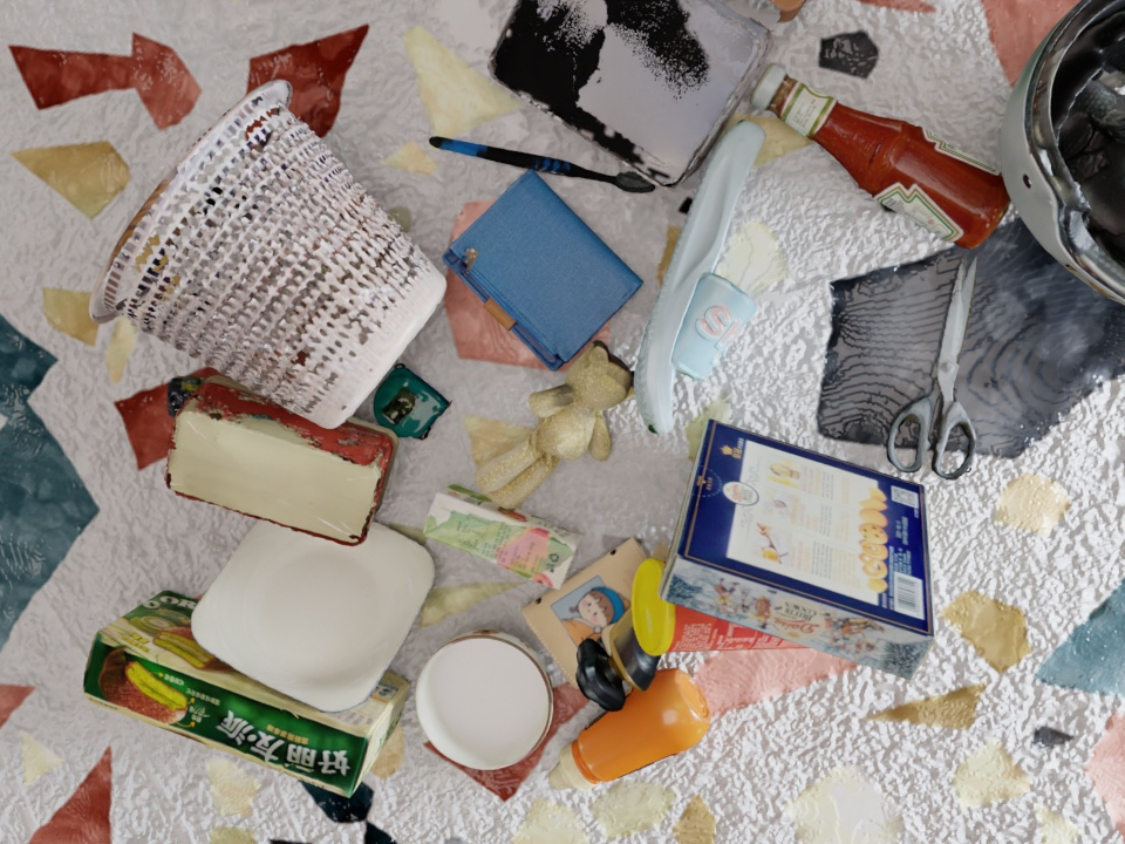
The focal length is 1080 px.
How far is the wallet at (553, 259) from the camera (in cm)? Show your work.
Opposite edges: (484, 211), (599, 329)
Actual size ≈ 13.2 cm
Size in pixels = √((599 − 484)² + (329 − 211)²) = 165 px
Depth = focal length × actual size / size in pixels = 1080 × 13.2 / 165 = 86.4 cm
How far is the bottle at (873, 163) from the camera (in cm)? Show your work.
Opposite edges: (758, 81), (1001, 223)
Actual size ≈ 21.2 cm
Size in pixels = √((1001 − 758)² + (223 − 81)²) = 281 px
Depth = focal length × actual size / size in pixels = 1080 × 21.2 / 281 = 81.5 cm
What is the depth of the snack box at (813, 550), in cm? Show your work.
Opposite edges: (679, 515), (932, 595)
Actual size ≈ 19.5 cm
Size in pixels = √((932 − 679)² + (595 − 515)²) = 265 px
Depth = focal length × actual size / size in pixels = 1080 × 19.5 / 265 = 79.5 cm
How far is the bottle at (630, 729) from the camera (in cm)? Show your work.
Opposite edges: (556, 788), (694, 682)
Actual size ≈ 14.4 cm
Size in pixels = √((694 − 556)² + (788 − 682)²) = 174 px
Depth = focal length × actual size / size in pixels = 1080 × 14.4 / 174 = 89.4 cm
